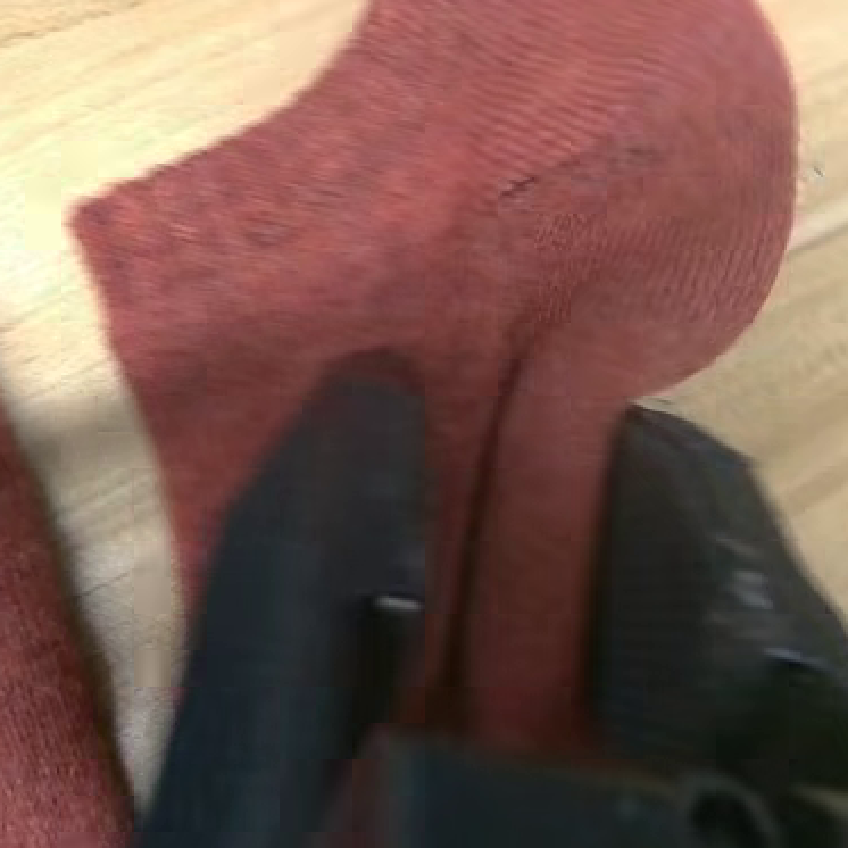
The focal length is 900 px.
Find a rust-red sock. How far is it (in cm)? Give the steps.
Location: (524, 194)
Opposite edges: (172, 165), (682, 376)
Size in the image = sqrt((682 - 172)**2 + (376 - 165)**2) = 552 px
True size ~ 6.7 cm
Distance from the camera = focal length * true size / size in the image = 900 * 6.7 / 552 = 10.9 cm
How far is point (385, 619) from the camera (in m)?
0.06
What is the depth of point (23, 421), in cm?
10.2
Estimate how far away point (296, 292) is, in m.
0.10
